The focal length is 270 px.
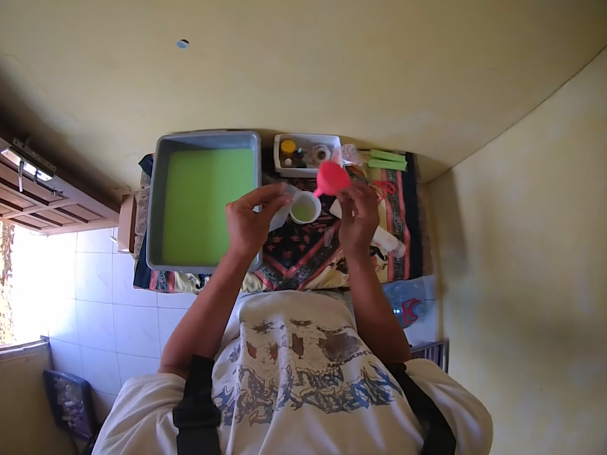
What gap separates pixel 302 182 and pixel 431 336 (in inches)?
40.71

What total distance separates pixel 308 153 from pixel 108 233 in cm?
132.7

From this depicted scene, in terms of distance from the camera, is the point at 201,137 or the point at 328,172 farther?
the point at 201,137

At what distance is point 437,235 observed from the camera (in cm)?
127.7

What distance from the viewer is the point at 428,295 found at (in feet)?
4.254

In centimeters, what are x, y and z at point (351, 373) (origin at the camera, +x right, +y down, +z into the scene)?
(6.2, 17.7, 29.6)

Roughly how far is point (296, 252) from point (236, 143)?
37.1 cm

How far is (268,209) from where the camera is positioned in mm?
441

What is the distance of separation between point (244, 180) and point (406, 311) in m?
0.840

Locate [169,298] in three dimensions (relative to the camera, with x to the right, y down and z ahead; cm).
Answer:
(-73.0, 40.1, 134.0)

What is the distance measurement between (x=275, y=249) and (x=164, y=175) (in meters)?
0.408

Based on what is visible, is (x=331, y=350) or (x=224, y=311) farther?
(x=224, y=311)

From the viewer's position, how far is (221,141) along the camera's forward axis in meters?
0.750

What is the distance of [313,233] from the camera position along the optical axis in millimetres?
837

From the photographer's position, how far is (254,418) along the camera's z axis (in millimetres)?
219

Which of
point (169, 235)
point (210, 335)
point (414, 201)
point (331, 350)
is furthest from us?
point (414, 201)

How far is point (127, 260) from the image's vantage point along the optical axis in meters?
1.351

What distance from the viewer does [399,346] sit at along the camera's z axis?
460 millimetres

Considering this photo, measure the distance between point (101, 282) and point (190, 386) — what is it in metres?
1.511

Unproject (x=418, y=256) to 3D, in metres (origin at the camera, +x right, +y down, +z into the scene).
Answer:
(0.404, 0.103, 0.895)

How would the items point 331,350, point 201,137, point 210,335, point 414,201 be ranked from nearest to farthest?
point 331,350, point 210,335, point 201,137, point 414,201

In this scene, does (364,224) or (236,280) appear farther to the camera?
(364,224)

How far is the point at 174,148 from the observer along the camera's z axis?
0.737m
